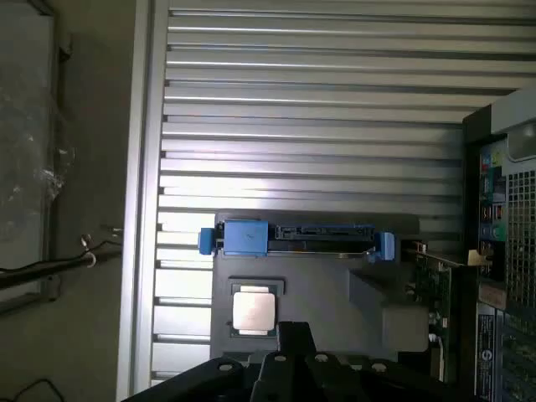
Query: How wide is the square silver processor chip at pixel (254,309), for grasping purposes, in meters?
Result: 0.042 meters
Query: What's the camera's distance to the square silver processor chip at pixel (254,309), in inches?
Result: 13.1 inches
